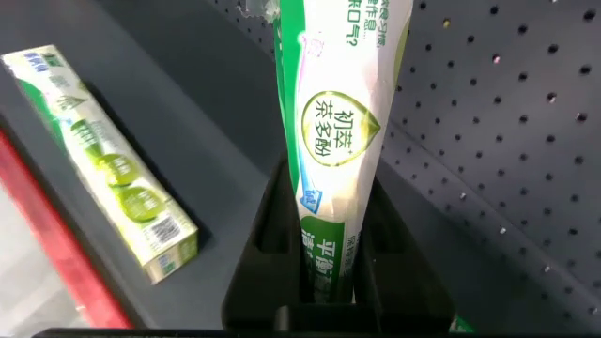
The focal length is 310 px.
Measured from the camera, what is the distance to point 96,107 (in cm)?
26.0

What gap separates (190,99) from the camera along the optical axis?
35.7 cm

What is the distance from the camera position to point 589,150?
22.9cm

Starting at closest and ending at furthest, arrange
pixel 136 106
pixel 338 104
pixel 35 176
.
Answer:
pixel 338 104 < pixel 35 176 < pixel 136 106

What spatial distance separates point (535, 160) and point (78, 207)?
0.388 m

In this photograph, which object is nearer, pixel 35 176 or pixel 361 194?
pixel 361 194

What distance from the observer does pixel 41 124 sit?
0.294 meters

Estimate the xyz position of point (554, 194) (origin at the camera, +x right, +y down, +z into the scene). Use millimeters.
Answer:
(220, 20, 261)

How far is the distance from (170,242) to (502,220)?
12.07 inches

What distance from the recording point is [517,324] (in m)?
0.301

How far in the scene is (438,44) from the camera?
0.862 feet

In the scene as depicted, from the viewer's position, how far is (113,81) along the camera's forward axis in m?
0.345

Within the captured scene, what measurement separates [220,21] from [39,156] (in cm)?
30.5

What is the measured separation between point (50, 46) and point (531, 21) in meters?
0.402

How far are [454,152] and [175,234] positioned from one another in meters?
0.264

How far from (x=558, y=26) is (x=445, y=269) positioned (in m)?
0.227

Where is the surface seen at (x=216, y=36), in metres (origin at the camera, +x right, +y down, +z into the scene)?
(-0.116, -0.192, 0.435)

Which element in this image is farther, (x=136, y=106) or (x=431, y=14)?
(x=136, y=106)

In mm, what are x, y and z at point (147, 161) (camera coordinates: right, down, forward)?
(-146, -10, 299)

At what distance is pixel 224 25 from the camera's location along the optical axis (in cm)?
45.6

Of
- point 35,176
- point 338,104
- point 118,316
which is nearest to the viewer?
point 338,104

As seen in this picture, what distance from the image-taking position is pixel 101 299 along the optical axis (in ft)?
0.749
